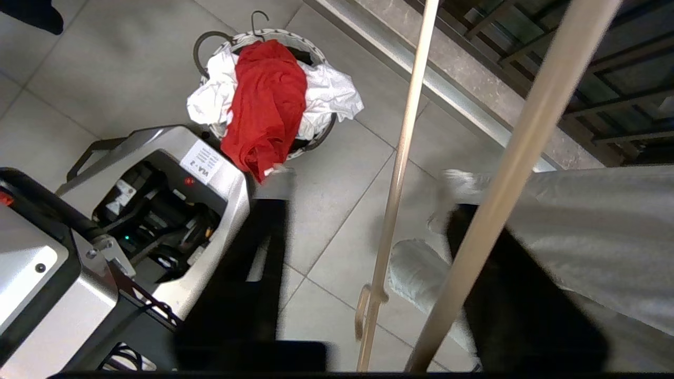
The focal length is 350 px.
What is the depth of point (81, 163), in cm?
108.1
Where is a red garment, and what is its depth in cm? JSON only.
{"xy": [267, 101], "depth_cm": 93.7}
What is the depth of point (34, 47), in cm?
124.1
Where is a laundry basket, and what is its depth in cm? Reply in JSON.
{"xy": [296, 42], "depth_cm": 99.5}
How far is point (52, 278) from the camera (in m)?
0.397
